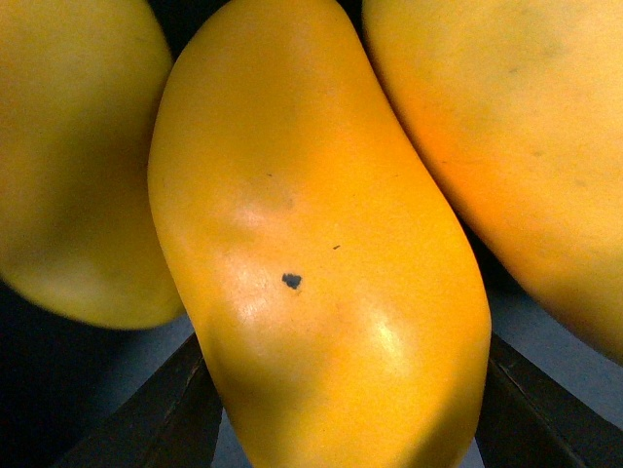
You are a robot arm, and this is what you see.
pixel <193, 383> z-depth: 71 millimeters
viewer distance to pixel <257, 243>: 65 millimeters
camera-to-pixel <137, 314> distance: 92 millimeters
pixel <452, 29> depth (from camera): 61 millimeters
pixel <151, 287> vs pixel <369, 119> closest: pixel <369, 119>
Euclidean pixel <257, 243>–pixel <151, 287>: 39 millimeters
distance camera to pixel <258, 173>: 65 millimeters
